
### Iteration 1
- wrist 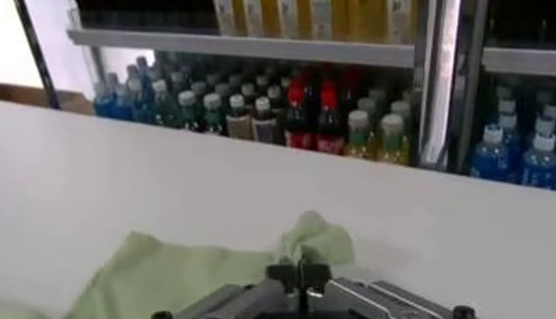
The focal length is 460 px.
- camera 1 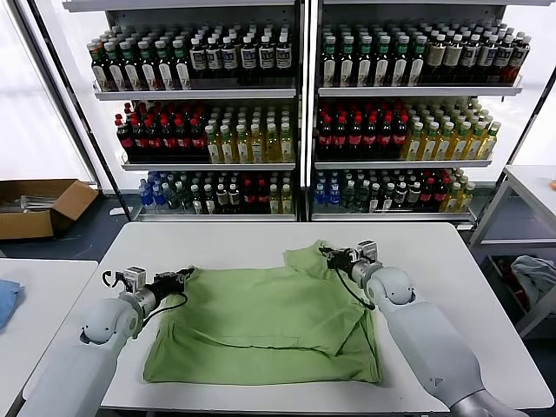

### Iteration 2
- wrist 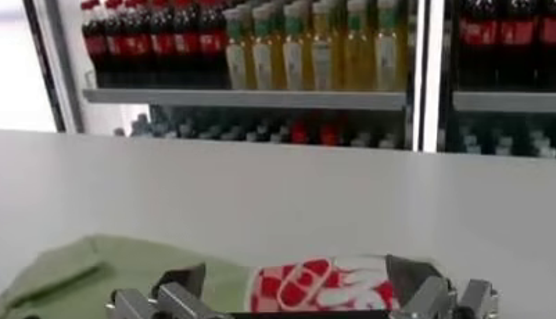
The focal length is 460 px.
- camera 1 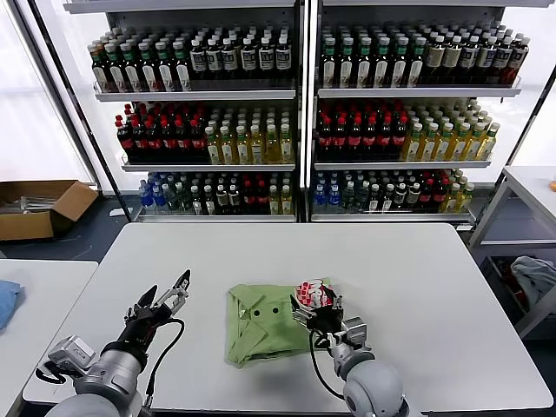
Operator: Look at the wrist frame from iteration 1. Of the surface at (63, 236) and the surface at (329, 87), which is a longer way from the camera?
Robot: That's the surface at (329, 87).
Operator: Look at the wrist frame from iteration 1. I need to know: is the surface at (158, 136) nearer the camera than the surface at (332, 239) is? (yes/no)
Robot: no
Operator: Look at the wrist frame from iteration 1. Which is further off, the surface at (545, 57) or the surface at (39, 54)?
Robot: the surface at (39, 54)
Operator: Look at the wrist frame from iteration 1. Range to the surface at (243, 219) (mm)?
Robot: The surface at (243, 219) sits about 297 mm away.
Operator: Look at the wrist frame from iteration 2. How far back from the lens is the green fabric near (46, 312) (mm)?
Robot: Close to 304 mm.
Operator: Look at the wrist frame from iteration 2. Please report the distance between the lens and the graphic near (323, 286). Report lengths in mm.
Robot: Roughly 311 mm from the viewpoint.
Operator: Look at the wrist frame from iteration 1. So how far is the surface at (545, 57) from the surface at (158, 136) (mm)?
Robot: 609 mm
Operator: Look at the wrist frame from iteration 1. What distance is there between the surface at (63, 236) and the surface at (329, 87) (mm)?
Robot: ~739 mm
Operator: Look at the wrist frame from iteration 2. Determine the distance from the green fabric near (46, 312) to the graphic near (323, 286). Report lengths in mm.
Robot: I'd say 186 mm.
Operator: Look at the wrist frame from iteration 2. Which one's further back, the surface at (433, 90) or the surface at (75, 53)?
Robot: The surface at (75, 53) is the farther one.
